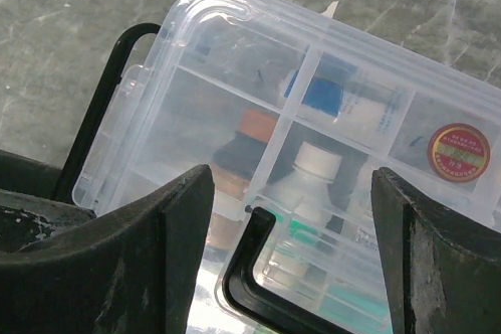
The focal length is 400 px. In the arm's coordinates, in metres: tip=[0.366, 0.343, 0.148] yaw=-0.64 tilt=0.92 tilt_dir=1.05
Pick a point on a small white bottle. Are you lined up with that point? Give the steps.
Small white bottle: at (300, 192)
Where the gripper would land if lowered straight down: (303, 169)
Gap right in the picture ≈ -0.001 m
Gap up in the picture ≈ -0.009 m
Picture right, in the arm's axes = (cos(yaw), sin(yaw)) = (cos(-0.64), sin(-0.64)) = (0.802, -0.597)
Picture up, in the arm's axes = (-sin(yaw), cos(yaw)) = (0.597, 0.802)
Move = gap right × picture right + gap up × picture up = -0.001 × (0.802, -0.597) + (-0.009) × (0.597, 0.802) = (-0.006, -0.007) m
Target = tip + move = (0.366, 0.343) + (-0.006, -0.007) = (0.360, 0.336) m
Length of the move = √((-0.006)² + (-0.007)²) = 0.009 m
Lined up (within 0.02 m)? 0.009 < 0.02, so yes
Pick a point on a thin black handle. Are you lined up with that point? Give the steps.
Thin black handle: at (315, 333)
Where the gripper would land if lowered straight down: (303, 169)
Gap right in the picture ≈ 0.007 m
Gap up in the picture ≈ -0.063 m
Picture right, in the arm's axes = (cos(yaw), sin(yaw)) = (cos(-0.64), sin(-0.64)) = (0.802, -0.597)
Picture up, in the arm's axes = (-sin(yaw), cos(yaw)) = (0.597, 0.802)
Move = gap right × picture right + gap up × picture up = 0.007 × (0.802, -0.597) + (-0.063) × (0.597, 0.802) = (-0.032, -0.055) m
Target = tip + move = (0.366, 0.343) + (-0.032, -0.055) = (0.334, 0.288) m
Length of the move = √((-0.032)² + (-0.055)²) = 0.064 m
Lined up (within 0.02 m)? 0.064 ≥ 0.02, so no
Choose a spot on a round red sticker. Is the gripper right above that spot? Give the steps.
Round red sticker: at (458, 147)
Where the gripper would land if lowered straight down: (303, 169)
Gap right in the picture ≈ 0.061 m
Gap up in the picture ≈ 0.010 m
Picture right, in the arm's axes = (cos(yaw), sin(yaw)) = (cos(-0.64), sin(-0.64)) = (0.802, -0.597)
Picture up, in the arm's axes = (-sin(yaw), cos(yaw)) = (0.597, 0.802)
Move = gap right × picture right + gap up × picture up = 0.061 × (0.802, -0.597) + 0.010 × (0.597, 0.802) = (0.055, -0.028) m
Target = tip + move = (0.366, 0.343) + (0.055, -0.028) = (0.421, 0.315) m
Length of the move = √(0.055² + (-0.028)²) = 0.062 m
Lined up (within 0.02 m)? 0.062 ≥ 0.02, so no
